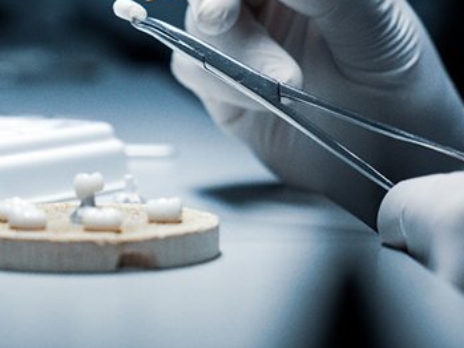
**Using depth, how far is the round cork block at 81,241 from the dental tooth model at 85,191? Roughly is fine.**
3 cm.

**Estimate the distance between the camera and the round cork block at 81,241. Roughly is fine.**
50 cm.

